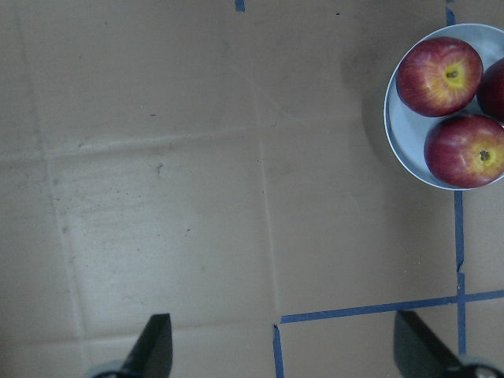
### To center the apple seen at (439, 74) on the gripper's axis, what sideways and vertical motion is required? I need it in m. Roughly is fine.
Shift 0.16 m to the right and 0.15 m up.

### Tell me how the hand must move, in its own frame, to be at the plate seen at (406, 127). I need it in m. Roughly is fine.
The fingertips will meet the plate seen at (406, 127) after a gripper-frame move of 0.16 m to the right, 0.10 m up and 0.27 m forward.

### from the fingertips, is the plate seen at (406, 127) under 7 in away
No.

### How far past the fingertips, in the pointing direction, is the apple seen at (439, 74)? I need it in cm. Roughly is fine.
Approx. 21 cm.

